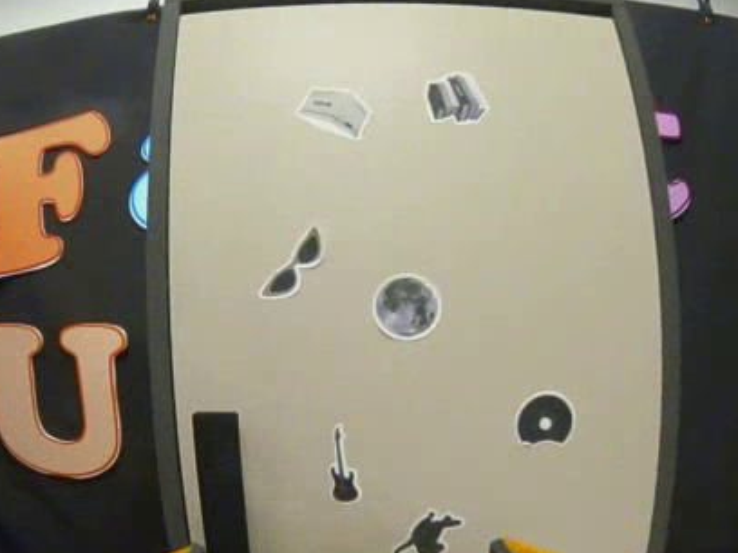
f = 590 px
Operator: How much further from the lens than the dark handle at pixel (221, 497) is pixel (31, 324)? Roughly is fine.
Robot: 51 centimetres.
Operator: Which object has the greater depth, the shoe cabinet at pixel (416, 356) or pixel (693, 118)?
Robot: Pixel (693, 118).
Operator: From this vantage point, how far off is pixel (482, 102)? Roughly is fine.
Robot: 47 centimetres.
